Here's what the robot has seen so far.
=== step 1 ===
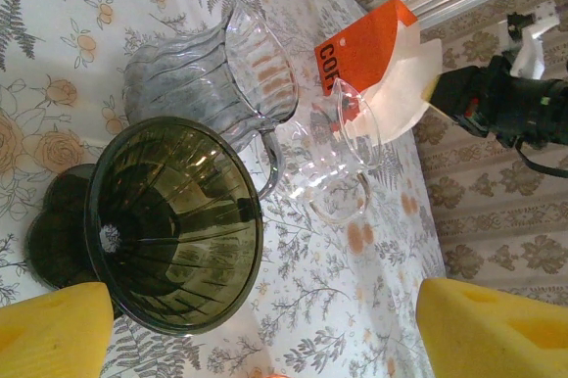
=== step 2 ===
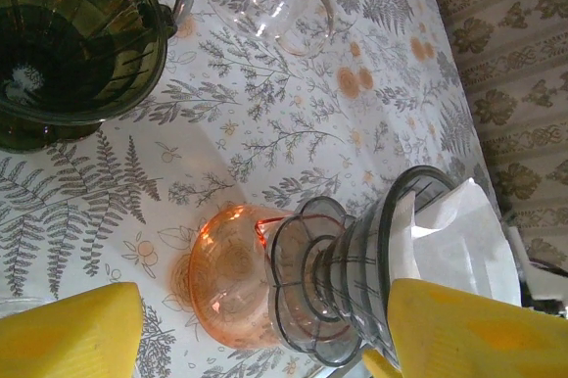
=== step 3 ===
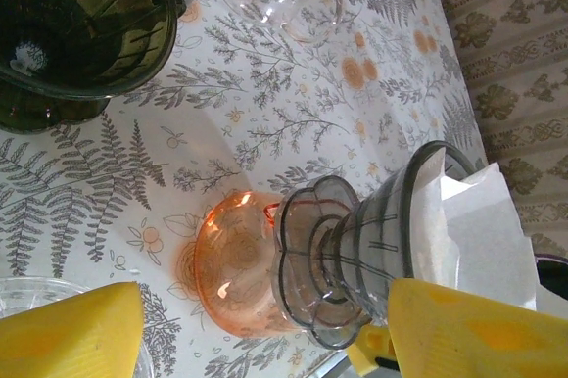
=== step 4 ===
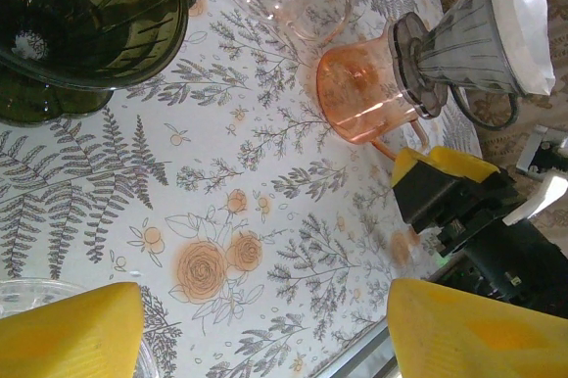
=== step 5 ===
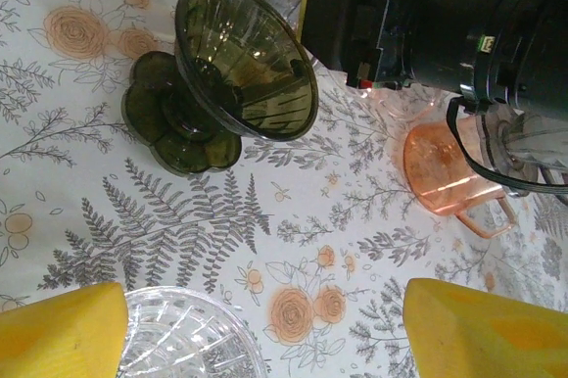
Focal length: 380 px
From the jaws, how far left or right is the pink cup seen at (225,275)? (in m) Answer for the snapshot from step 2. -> 0.027 m to the left
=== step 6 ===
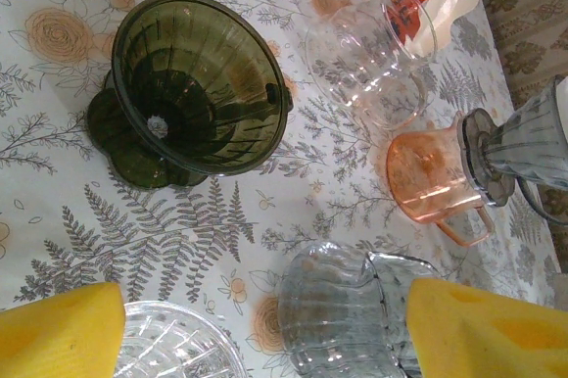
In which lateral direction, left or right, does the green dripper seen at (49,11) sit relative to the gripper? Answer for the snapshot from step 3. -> Left
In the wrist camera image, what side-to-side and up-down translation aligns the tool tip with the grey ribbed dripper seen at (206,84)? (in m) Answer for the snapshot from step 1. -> 0.034 m to the left / 0.011 m up
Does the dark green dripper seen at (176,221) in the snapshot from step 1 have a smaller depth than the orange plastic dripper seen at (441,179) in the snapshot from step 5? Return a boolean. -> True
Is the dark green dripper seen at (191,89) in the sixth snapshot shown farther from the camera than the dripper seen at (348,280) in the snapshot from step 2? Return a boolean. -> True
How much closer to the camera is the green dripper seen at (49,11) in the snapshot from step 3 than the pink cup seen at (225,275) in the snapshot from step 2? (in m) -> 0.078 m
